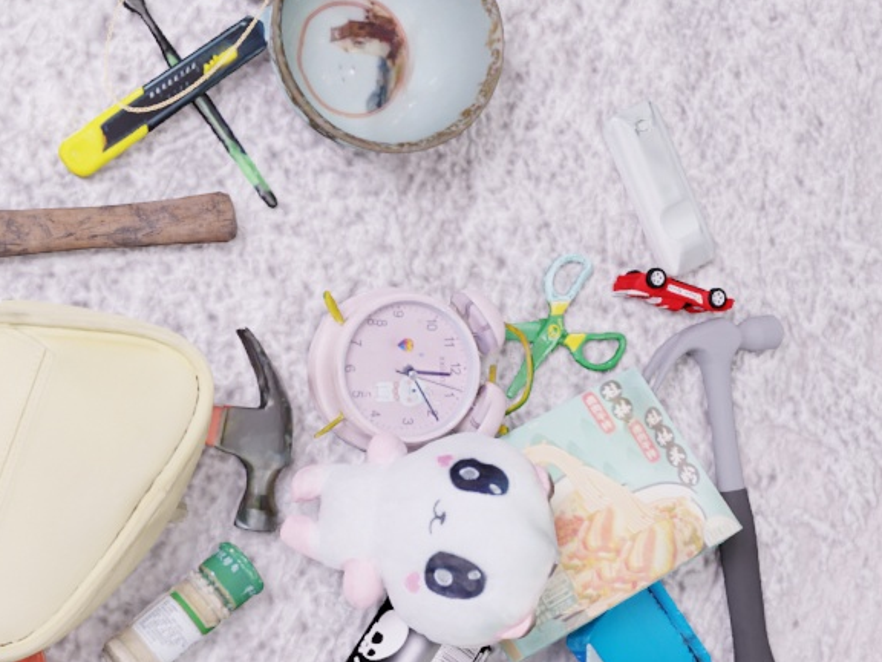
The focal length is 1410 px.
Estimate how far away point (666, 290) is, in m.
1.052
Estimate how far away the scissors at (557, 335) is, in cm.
104.0
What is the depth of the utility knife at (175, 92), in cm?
92.4
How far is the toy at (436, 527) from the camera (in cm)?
90.3
